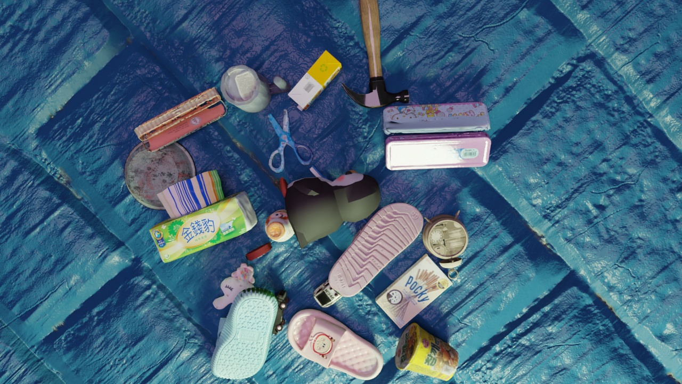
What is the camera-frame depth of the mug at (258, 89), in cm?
97.9
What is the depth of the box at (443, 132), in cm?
99.6
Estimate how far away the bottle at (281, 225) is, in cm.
99.8
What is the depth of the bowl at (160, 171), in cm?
103.6
